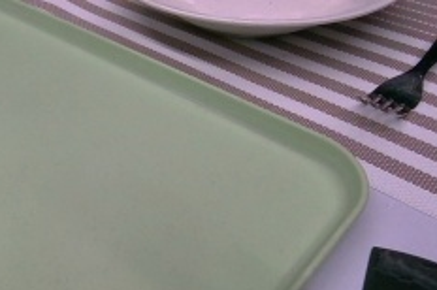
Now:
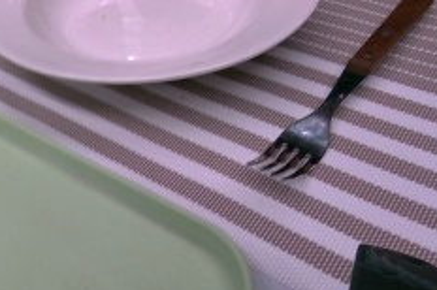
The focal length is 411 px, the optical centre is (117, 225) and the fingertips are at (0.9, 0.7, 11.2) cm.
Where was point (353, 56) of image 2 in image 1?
out of view
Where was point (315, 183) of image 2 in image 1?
[411, 126]
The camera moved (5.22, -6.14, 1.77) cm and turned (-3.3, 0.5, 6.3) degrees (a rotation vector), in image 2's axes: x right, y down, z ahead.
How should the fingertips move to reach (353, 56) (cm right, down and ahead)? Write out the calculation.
Same point in image 1: out of view, so can't triangulate
Depth ≈ 23.2 cm
Right of the camera ≈ 13.5 cm
Down from the camera ≈ -9.7 cm
Offset = (right, down, depth) − fingertips = (13.5, -9.7, 23.2) − (0.9, 0.7, 11.2) = (12.6, -10.4, 12.0) cm
Between the fingers? no
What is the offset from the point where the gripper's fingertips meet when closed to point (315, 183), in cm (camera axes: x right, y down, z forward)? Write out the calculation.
Same point in image 1: (411, 126)
Lens distortion: small
Corrected for the turn = (411, 126) rotated by (3.3, -0.5, -6.3) degrees = (397, 69)
Shift in y = 69 − 183 = -114 px
Pixels from centre = 69 − 225 = -156 px
Depth = (focal length × move down − pixels from centre × move ahead) / shift = (411 × (-6.14) − (-156) × 1.77) / (-114) = (-2523.54 − (-276.12)) / (-114) = -2247.42 / (-114) = 19.7 cm
Right of the camera = (x − centre x) × depth / focal length = (315 − 117) × 19.7 / 411 = 9.5 cm
Down from the camera = (y − centre y) × depth / focal length = (183 − 225) × 19.7 / 411 = -2.0 cm
Offset = (right, down, depth) − fingertips = (9.5, -2.0, 19.7) − (0.9, 0.7, 11.2) = (8.6, -2.7, 8.5) cm
Between the fingers? no
